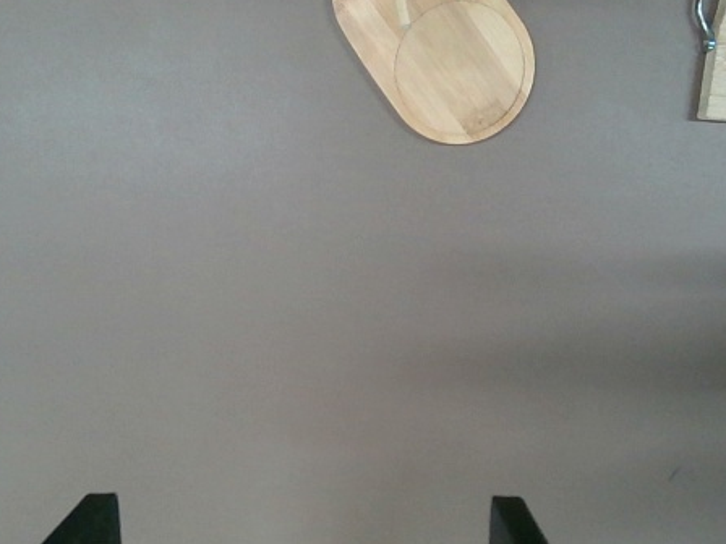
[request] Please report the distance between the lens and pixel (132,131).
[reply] 23.7 inches
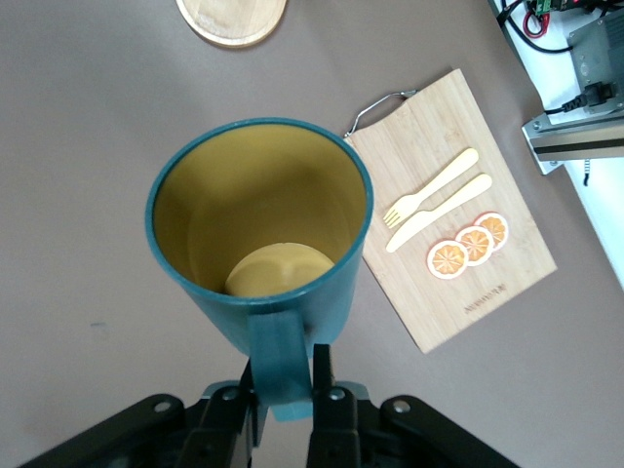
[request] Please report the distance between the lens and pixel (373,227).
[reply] 20.4 inches
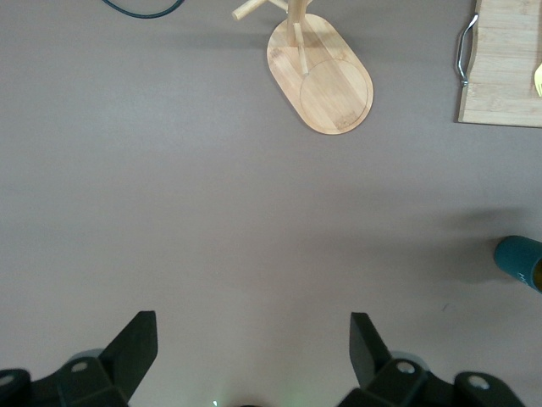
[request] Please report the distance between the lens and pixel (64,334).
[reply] 26.6 inches
